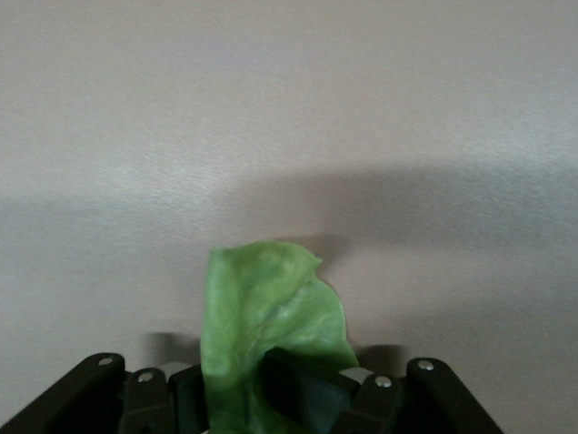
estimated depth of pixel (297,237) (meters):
0.14
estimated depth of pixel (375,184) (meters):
0.13
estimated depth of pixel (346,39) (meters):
0.13
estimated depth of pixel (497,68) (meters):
0.13
